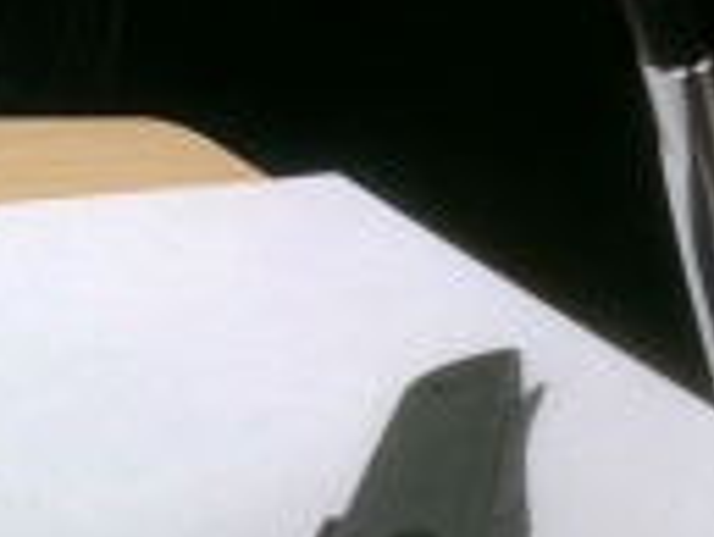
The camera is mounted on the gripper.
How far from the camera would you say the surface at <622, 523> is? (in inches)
About 15.5 inches

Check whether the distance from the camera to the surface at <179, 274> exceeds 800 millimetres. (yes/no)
No

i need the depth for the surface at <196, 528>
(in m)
About 0.318 metres

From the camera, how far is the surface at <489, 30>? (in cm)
About 129.1 centimetres

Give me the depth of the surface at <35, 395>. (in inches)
About 13.8 inches

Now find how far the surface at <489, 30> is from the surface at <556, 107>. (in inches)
About 4.5 inches

